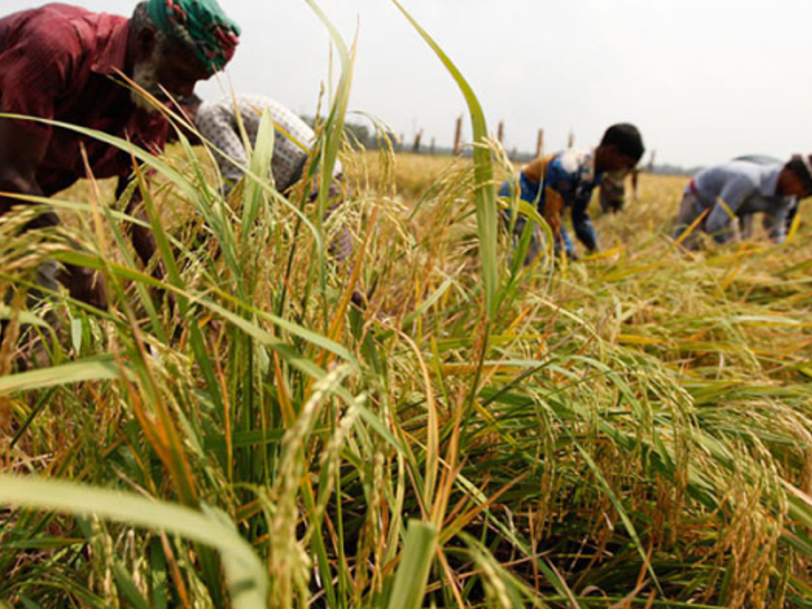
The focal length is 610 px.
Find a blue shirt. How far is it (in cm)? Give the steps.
Pixel: (562, 186)
Edges: (545, 156), (591, 249)
Apparent size = √((591 − 545)² + (249 − 156)²) = 104 px
True size ≈ 48.1 cm
Distance from the camera = focal length × true size / apparent size = 610 × 48.1 / 104 = 282.1 cm
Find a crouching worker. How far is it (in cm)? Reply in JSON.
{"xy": [31, 150], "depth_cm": 126.2}
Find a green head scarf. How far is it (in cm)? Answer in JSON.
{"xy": [195, 22], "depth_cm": 129.0}
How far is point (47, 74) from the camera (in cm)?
123.8
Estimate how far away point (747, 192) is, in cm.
376.0
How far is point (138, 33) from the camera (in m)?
1.320
